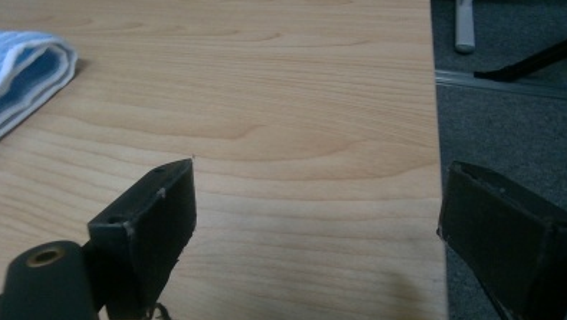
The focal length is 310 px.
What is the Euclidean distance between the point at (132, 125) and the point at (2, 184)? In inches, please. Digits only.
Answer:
2.7
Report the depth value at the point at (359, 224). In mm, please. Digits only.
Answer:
131
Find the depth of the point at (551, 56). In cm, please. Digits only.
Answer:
83.2
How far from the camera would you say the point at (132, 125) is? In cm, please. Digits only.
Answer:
17.9
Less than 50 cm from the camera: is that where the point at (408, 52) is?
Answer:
yep
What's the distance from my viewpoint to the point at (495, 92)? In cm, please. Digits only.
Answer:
90.8
